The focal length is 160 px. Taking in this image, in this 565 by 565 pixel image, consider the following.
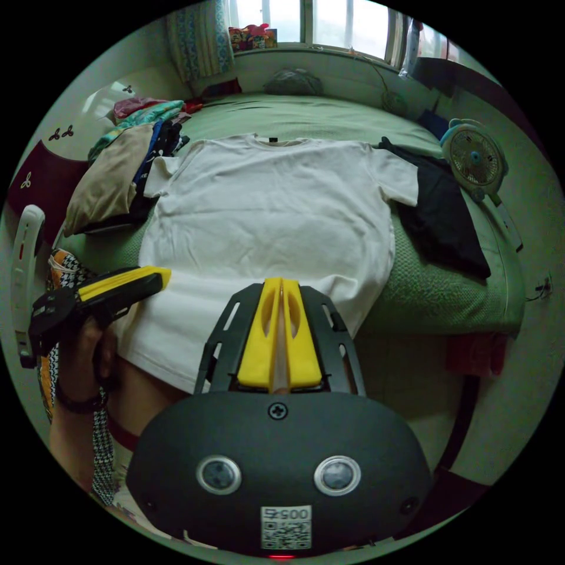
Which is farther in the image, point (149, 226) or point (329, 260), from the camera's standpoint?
point (149, 226)

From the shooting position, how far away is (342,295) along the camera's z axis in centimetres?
21.6

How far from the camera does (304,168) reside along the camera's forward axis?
12.18 inches

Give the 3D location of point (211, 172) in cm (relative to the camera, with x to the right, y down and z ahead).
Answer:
(-17.8, -28.1, 32.6)

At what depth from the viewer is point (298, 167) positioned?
0.31 meters

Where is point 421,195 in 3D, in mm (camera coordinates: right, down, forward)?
(294, -195, 248)

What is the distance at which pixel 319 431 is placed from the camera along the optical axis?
0.133 ft

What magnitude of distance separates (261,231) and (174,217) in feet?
0.70

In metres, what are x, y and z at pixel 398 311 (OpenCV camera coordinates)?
(0.203, 0.044, 0.251)

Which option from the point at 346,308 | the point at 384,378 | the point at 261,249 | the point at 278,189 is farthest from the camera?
the point at 384,378

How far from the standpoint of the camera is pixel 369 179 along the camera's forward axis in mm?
298

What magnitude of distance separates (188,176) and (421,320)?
627 millimetres

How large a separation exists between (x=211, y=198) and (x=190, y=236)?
0.10 meters

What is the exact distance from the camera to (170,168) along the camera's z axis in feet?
1.05

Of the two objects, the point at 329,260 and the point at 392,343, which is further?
the point at 392,343

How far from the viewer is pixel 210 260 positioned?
259mm

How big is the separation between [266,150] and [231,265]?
32.5 centimetres

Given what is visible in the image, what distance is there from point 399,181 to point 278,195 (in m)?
0.28

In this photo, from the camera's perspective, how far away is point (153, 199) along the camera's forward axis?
31.7 cm

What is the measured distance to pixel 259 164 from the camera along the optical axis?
0.32 meters

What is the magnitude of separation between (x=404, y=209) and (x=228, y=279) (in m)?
0.36

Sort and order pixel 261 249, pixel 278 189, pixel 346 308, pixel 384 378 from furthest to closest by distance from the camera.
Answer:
pixel 384 378, pixel 278 189, pixel 261 249, pixel 346 308

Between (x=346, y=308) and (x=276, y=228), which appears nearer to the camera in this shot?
(x=346, y=308)
